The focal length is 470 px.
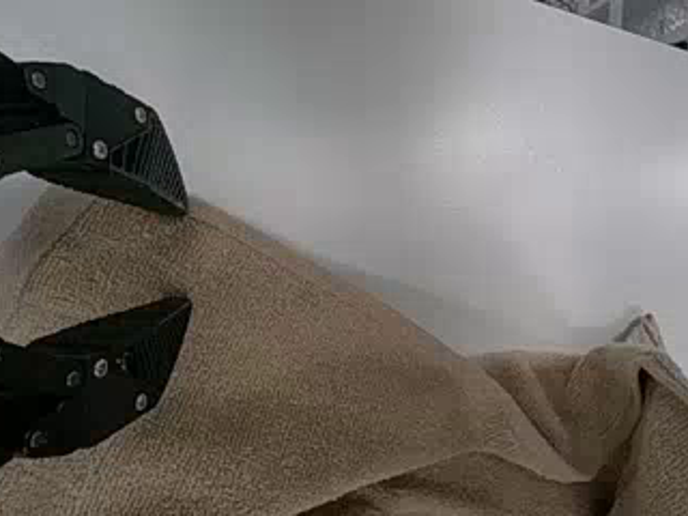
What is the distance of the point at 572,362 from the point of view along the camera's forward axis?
0.866 ft

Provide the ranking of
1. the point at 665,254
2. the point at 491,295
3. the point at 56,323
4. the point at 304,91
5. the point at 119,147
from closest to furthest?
1. the point at 119,147
2. the point at 56,323
3. the point at 304,91
4. the point at 491,295
5. the point at 665,254

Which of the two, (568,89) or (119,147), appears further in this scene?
(568,89)

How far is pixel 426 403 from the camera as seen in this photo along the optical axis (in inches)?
8.93

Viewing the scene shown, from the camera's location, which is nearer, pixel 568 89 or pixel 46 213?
pixel 46 213

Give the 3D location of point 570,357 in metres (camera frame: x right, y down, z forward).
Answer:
(0.132, 0.058, 0.270)

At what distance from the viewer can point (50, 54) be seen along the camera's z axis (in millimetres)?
183

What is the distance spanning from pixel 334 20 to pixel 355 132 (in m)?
0.056

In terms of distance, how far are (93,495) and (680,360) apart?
352 millimetres

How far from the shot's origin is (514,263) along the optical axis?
10.41 inches

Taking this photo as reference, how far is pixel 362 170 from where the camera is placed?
23.1cm

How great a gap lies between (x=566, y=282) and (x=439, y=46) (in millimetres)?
155

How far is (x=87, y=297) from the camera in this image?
0.600 feet

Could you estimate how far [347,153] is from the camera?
22.9 cm

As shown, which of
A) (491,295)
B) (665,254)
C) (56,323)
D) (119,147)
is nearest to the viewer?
(119,147)

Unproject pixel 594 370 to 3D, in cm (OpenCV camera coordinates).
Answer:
(13.0, 5.9, 24.1)

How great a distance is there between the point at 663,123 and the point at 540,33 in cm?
11.6

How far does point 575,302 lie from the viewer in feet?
0.920

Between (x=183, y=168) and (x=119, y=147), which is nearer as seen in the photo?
(x=119, y=147)

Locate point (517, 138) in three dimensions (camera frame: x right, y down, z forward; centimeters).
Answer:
(10.0, -6.9, 26.8)

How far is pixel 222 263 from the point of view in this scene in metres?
0.203

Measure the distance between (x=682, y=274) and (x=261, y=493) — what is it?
1.009 ft

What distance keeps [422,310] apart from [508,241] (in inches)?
2.66
